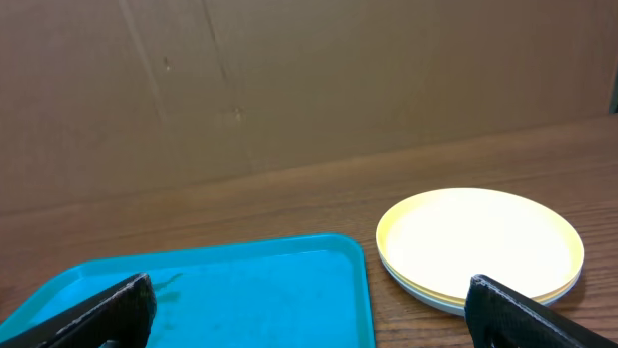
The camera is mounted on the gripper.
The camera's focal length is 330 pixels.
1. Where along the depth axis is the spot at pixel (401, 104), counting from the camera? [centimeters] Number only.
58.2
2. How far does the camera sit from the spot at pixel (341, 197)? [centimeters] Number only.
49.8
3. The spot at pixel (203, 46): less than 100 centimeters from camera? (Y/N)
Y
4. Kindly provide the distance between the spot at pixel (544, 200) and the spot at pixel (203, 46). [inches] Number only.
21.8
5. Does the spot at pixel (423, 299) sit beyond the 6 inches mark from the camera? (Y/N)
Y
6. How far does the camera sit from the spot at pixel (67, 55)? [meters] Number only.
0.572
